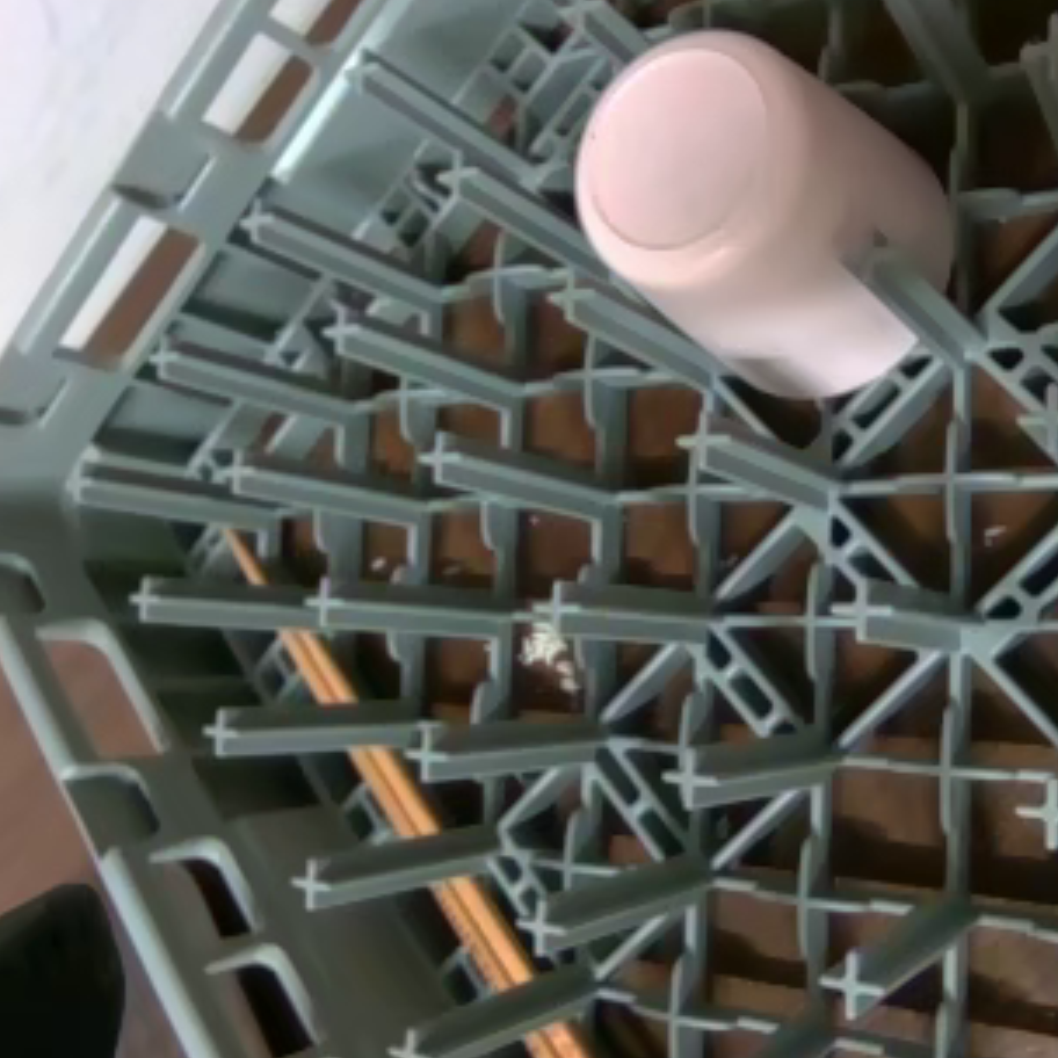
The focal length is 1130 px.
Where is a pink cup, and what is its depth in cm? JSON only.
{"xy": [746, 175], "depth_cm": 23.5}
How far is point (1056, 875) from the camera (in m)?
0.286
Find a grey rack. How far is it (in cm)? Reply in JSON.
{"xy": [589, 471], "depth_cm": 36.1}
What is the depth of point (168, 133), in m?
0.352
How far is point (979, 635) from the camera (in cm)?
28.8
